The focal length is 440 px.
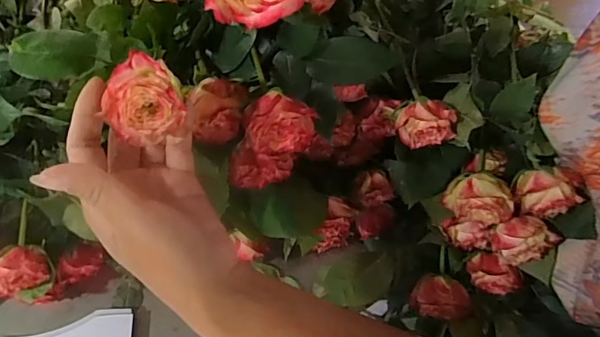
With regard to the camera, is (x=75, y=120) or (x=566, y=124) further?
(x=566, y=124)

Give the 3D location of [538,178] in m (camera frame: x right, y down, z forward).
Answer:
(0.183, 0.008, 0.346)

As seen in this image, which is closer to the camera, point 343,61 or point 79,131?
point 79,131

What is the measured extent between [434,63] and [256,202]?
208mm

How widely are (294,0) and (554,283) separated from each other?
1.060 feet

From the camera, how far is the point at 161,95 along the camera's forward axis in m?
0.24

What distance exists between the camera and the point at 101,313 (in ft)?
1.30

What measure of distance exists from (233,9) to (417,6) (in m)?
0.38

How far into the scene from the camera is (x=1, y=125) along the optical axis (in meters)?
0.38

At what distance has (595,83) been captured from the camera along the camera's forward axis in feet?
0.97

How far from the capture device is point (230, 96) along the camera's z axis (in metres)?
0.29

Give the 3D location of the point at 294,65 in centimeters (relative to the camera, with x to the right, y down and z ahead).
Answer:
(-0.4, -7.7, 33.1)

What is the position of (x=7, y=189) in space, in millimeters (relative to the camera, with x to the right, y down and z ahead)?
(-262, 19, 386)

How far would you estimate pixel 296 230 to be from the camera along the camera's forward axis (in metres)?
0.36

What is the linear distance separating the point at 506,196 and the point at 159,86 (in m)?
0.27

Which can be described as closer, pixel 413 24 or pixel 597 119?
pixel 597 119

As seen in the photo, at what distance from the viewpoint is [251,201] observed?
1.278 feet

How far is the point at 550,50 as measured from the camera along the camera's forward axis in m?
0.47

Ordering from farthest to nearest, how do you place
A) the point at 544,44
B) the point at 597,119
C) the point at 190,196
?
the point at 544,44 > the point at 597,119 > the point at 190,196

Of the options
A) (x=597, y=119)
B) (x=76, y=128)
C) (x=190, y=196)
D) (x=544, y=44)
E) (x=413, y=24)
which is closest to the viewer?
(x=76, y=128)

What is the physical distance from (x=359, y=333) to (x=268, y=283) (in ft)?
0.20

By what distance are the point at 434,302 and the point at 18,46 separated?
1.169 ft

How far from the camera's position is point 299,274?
44.3 cm
